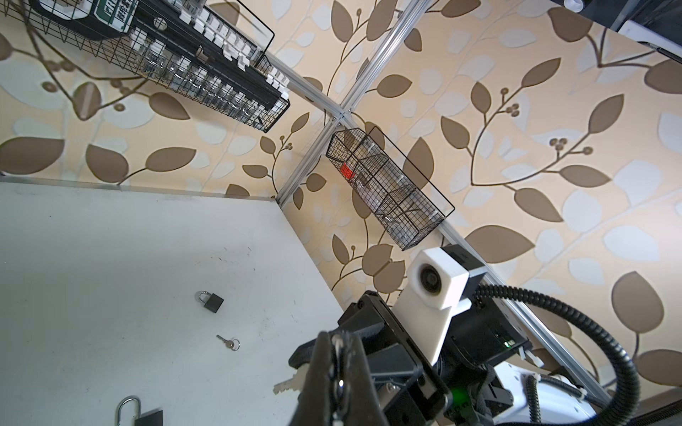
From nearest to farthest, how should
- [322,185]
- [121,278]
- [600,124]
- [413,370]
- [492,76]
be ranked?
1. [413,370]
2. [121,278]
3. [600,124]
4. [492,76]
5. [322,185]

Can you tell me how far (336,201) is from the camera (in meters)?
0.892

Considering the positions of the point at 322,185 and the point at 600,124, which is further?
the point at 322,185

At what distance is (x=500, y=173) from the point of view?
2.034 feet

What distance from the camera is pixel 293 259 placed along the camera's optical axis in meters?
0.790

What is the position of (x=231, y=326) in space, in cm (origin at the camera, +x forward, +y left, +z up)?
(51.1, 23.5, -23.0)

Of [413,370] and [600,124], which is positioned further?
[600,124]

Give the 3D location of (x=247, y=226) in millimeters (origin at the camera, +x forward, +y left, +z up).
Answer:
(753, 294, -41)

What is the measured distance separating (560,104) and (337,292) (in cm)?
80.5

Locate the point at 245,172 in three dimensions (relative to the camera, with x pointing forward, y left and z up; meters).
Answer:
(0.804, 0.322, 0.126)

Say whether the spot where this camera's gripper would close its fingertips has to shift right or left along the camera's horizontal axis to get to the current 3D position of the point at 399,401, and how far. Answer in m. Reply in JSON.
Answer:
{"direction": "right", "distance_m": 0.045}

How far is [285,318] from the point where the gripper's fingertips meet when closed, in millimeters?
576

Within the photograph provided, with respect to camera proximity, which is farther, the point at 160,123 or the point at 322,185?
the point at 322,185

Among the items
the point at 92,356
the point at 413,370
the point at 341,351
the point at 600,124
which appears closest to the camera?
the point at 341,351

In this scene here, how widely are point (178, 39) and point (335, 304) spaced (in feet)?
2.326

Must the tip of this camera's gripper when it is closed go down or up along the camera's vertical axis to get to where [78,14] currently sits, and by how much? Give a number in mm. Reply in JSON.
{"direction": "up", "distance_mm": 266}

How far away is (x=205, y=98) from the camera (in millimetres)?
406

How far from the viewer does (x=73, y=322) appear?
0.361 metres

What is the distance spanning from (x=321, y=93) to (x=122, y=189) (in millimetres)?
572

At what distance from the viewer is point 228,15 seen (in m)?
0.470

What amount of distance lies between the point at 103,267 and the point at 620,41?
44.62 inches

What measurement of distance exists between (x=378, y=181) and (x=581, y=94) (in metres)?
0.496

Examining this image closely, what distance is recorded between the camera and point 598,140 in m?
0.525

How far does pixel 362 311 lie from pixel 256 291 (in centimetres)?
49.0

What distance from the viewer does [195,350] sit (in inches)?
17.27

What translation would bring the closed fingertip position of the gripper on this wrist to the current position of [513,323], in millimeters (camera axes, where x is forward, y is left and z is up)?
(123, -159, -44)

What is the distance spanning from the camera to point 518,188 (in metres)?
0.599
